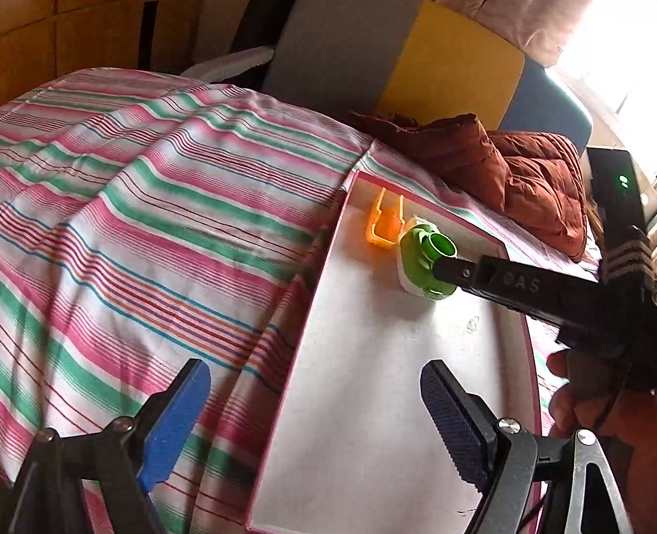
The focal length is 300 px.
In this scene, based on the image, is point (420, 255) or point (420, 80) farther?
point (420, 80)

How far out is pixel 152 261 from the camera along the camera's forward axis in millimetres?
192

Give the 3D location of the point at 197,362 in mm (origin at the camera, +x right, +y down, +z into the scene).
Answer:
(-49, 36, 101)

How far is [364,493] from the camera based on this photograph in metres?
0.133

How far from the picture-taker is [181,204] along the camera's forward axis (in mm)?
236

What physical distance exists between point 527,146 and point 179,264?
749 mm

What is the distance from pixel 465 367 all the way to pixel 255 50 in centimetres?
95.5

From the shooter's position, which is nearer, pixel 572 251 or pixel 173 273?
pixel 173 273

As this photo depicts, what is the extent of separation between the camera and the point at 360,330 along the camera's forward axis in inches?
8.05

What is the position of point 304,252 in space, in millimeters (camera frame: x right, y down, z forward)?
(-19, -12, 242)

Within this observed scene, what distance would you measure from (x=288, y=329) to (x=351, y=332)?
46mm

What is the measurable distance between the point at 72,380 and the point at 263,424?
0.116 metres

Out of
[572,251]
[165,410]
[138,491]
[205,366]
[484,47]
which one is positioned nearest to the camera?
[138,491]

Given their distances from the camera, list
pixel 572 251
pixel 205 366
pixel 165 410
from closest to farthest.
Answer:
1. pixel 165 410
2. pixel 205 366
3. pixel 572 251

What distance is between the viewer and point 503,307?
0.866 feet

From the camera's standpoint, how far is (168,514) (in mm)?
94

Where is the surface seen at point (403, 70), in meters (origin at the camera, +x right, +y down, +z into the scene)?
(0.238, -0.606, 0.765)

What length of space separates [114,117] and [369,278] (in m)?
0.368

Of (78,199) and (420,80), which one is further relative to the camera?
(420,80)

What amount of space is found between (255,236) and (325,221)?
0.223ft

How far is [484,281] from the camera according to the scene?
0.134 m

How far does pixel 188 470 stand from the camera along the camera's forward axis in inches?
4.52

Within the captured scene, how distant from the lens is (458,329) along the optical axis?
0.234 m
